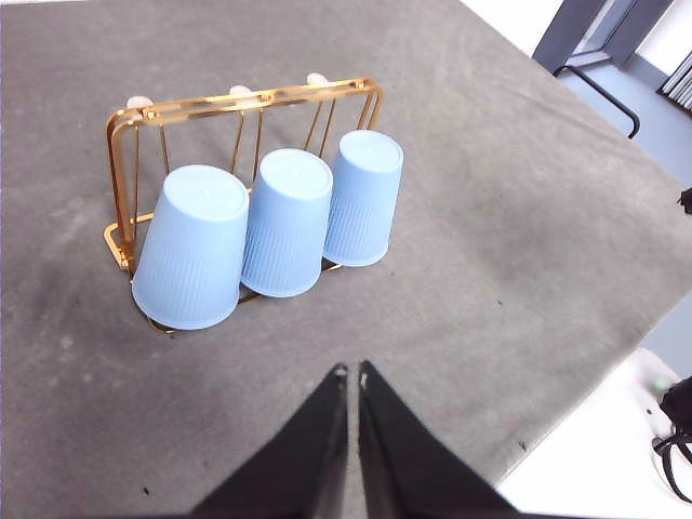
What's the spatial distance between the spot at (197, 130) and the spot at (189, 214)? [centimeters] Around 30.7 centimeters, point to point.
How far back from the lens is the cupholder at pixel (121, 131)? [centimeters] That's 32.8 centimeters.
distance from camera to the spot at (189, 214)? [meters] Maybe 0.321 meters.
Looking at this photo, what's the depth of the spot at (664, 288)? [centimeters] 66.7 centimeters.
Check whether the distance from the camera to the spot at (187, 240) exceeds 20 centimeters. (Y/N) Y
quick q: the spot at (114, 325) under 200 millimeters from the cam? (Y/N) N
